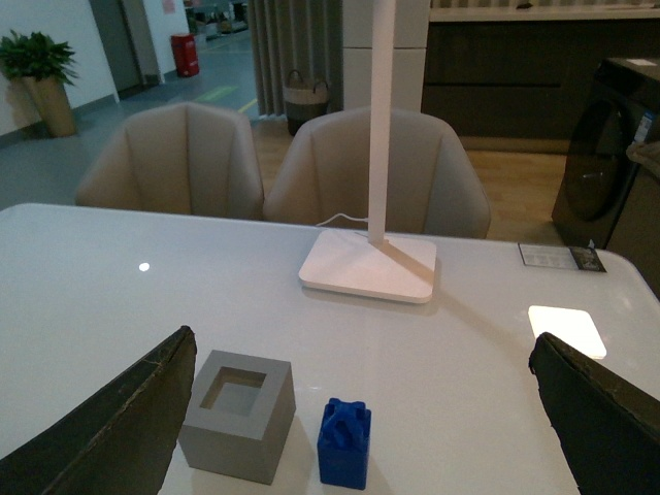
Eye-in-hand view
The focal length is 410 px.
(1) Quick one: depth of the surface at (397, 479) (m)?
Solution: 0.396 m.
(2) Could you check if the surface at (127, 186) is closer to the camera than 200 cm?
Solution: Yes.
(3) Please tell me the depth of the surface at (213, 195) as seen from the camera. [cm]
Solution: 102.1 cm.
